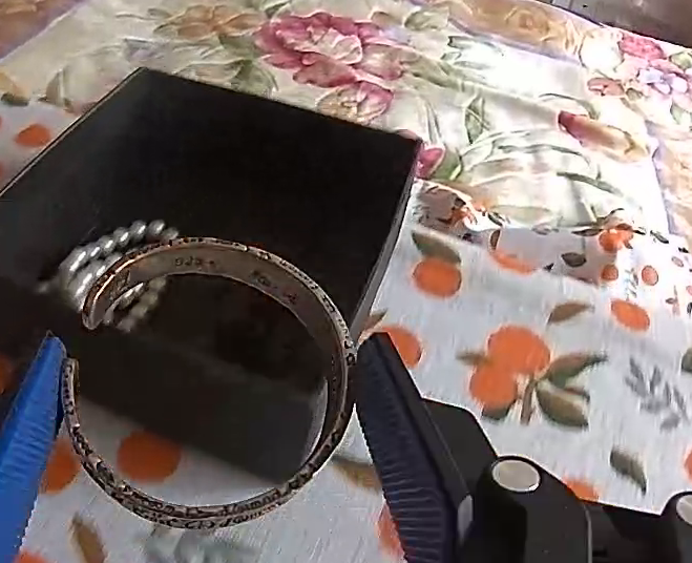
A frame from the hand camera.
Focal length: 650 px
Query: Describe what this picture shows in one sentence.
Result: A gripper with blue and black jaws holds an engraved cuff bracelet near a black box with a beaded piece of jewelry, on fabric printed with flowers and oranges.
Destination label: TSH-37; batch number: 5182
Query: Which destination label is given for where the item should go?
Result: The destination label is TSH-37.
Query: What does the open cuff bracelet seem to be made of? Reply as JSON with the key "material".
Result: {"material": "metal"}
Query: How distant is point 478,334 from point 70,224? I need it in centimeters. Roughly is fine. Don't use digits.
Result: seventeen centimetres
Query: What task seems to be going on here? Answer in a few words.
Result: Moving a bracelet with a gripper
